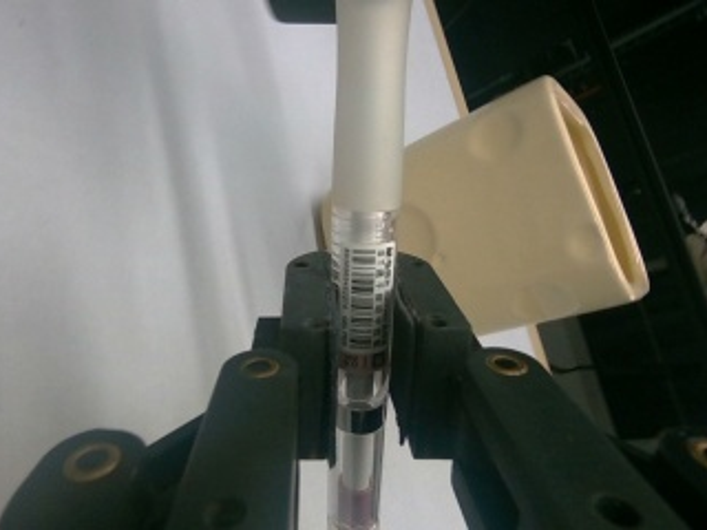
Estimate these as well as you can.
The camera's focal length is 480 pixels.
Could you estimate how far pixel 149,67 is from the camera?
It's roughly 0.172 metres from the lens.
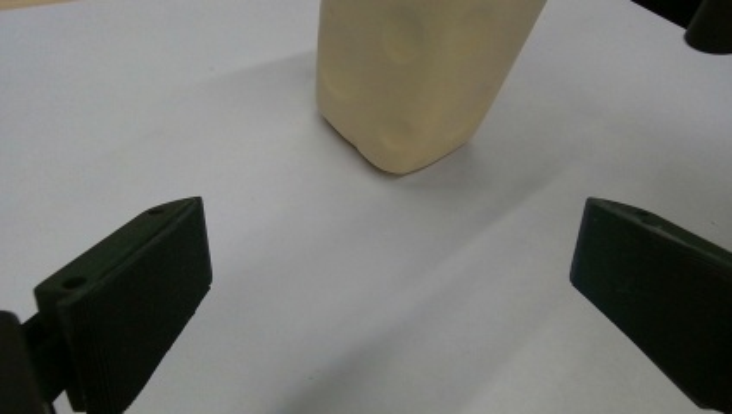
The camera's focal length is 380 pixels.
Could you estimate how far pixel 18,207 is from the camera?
It's roughly 0.165 metres from the lens.
